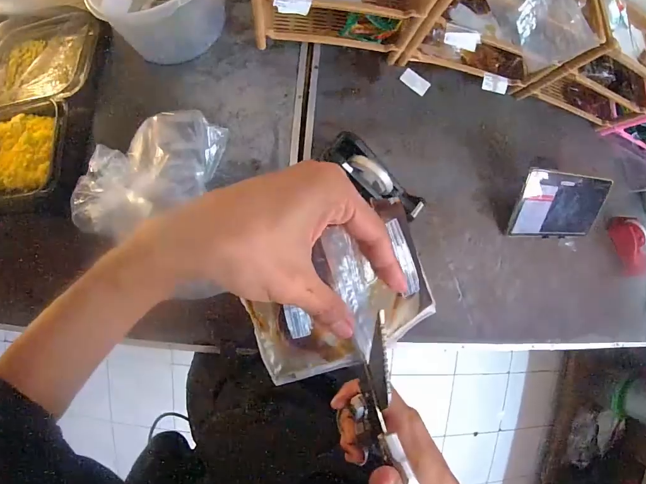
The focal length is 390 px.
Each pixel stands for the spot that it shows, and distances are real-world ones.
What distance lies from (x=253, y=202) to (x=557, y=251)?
86.6cm

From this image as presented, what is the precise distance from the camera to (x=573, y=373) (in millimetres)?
1504

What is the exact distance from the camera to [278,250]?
19.0 centimetres

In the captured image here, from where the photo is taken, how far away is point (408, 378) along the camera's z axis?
1603 mm

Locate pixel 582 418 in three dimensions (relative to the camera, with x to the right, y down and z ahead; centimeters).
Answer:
(126.0, 81.1, 142.3)

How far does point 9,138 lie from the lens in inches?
23.46

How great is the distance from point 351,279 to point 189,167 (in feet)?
1.641

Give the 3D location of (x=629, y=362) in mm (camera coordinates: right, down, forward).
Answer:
(1443, 511, 1335)

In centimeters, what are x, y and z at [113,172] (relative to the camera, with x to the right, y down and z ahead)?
(-34.7, -12.6, 57.7)

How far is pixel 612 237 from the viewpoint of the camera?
2.703 ft

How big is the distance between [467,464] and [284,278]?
1916 millimetres

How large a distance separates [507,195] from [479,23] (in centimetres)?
38.0

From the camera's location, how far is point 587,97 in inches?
32.06

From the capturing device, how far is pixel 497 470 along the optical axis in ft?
5.191

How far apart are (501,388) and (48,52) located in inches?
81.95

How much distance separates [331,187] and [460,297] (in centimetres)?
65.6

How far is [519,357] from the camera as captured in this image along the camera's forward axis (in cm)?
161.1

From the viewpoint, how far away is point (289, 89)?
0.738 meters
